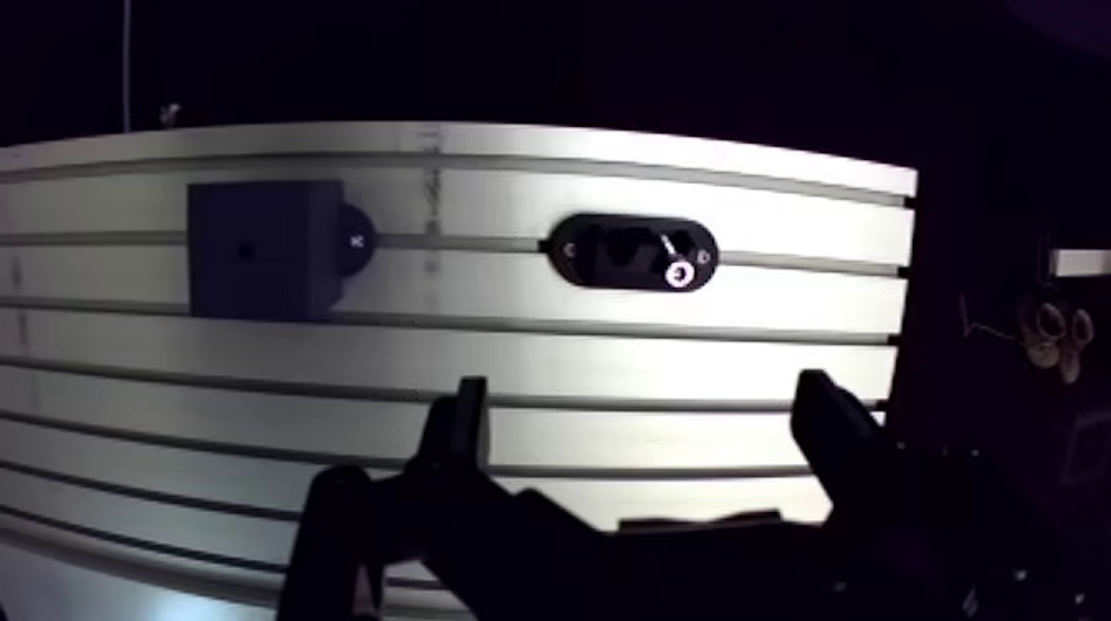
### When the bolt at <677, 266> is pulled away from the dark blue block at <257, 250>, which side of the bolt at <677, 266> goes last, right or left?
Left.

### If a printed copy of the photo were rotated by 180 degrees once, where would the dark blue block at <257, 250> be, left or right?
Right.

